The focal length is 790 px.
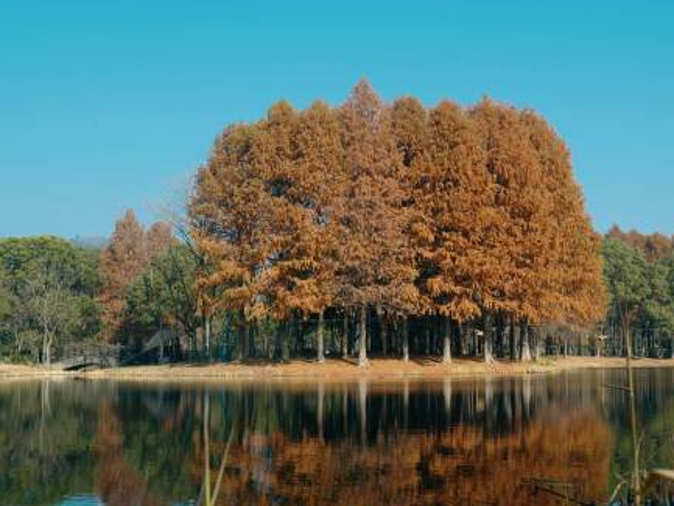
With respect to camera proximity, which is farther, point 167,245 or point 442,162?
point 167,245

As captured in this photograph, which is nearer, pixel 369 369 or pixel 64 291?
pixel 369 369

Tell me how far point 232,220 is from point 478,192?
14.9 metres

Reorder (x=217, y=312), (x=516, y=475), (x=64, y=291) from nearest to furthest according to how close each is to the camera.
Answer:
(x=516, y=475), (x=217, y=312), (x=64, y=291)

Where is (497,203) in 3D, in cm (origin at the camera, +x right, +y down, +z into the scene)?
(1023, -319, 4960)

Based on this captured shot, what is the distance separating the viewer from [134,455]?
55.2 feet

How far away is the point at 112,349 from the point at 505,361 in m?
30.4

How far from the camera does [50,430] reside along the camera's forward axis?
70.7ft

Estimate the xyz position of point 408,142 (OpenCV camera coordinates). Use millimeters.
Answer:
(4646, -7155, 50783)

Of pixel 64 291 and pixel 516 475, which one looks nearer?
pixel 516 475

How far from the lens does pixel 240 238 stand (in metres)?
48.0

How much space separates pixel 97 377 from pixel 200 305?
25.2ft

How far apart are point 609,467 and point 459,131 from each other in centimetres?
3679

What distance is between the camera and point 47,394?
35284mm

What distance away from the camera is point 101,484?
1378 centimetres

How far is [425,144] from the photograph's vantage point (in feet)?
163

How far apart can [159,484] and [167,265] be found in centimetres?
4681

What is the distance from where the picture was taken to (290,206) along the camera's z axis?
4527 cm

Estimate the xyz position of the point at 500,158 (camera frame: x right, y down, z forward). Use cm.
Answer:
(1043, -607, 4963)

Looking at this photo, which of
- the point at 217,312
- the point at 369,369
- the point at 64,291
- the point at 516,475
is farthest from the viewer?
the point at 64,291

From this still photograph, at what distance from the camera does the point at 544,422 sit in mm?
20819

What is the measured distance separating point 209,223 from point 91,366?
16.9 metres

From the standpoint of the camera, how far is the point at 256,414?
2367 cm
